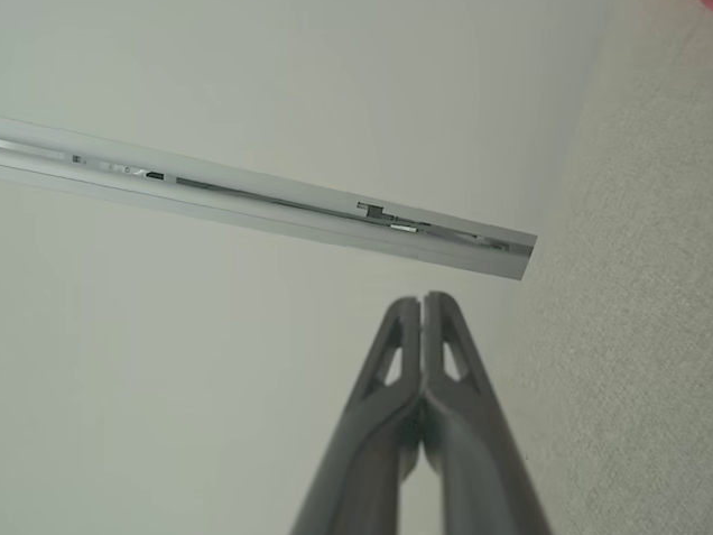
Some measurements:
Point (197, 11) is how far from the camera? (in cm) 56.1
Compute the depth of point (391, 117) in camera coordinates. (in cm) 62.2
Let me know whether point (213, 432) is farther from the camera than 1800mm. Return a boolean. False
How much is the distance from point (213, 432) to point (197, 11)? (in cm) 57.3
